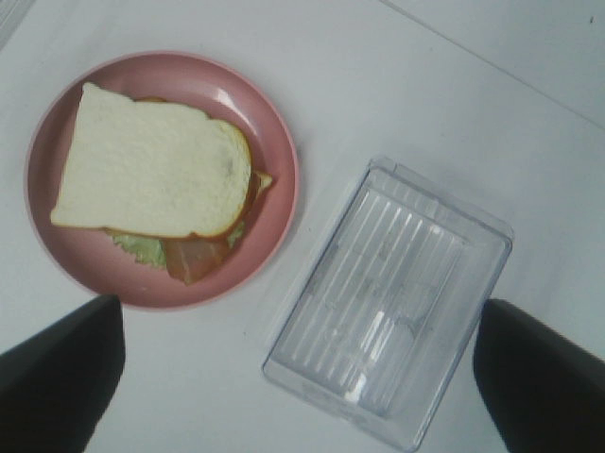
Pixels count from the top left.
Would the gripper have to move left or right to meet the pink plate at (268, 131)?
Left

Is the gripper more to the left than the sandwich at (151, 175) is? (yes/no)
No

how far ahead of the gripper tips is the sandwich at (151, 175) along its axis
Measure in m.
0.23 meters

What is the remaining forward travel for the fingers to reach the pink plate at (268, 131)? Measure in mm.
290 millimeters

